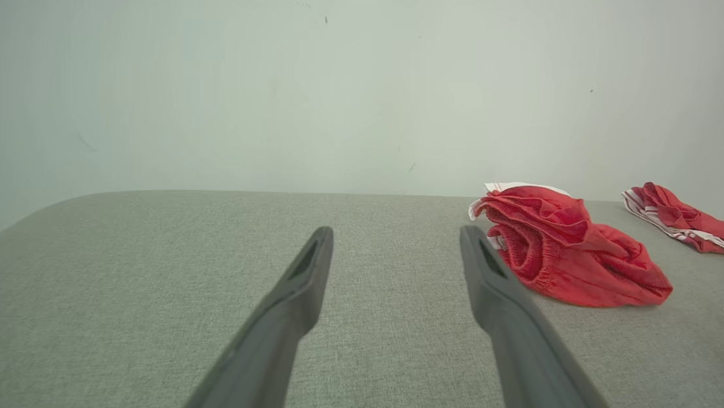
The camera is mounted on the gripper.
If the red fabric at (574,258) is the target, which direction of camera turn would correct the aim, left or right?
right

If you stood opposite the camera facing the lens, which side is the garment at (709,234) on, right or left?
left

